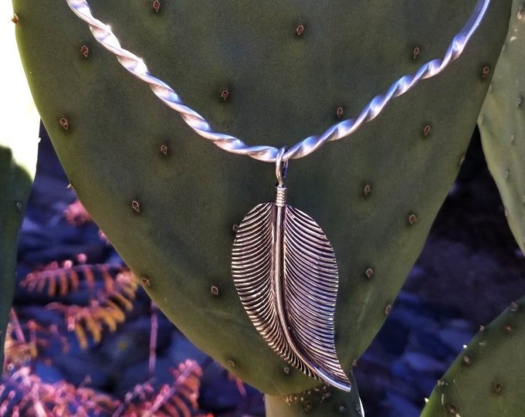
Prompt: Please, the length of the metal feather charm? A rough figure will do.
Response: Approx. 5 cm

Prompt: Looking at this photo, what's the depth of the dried brown fern frond seen at [68, 276]? A rough figure will do.
Response: Approx. 47 cm

Prompt: How far would I have to move to get from the dried brown fern frond seen at [68, 276] to the metal feather charm seen at [289, 285] in a straight line? A rough figure will do.
Response: Approx. 27 cm

Prompt: Need depth of the metal feather charm from the camera. A rough figure will do.
Response: Approx. 21 cm

Prompt: the dried brown fern frond seen at [68, 276] broader than 3 cm
(yes/no)
Response: No

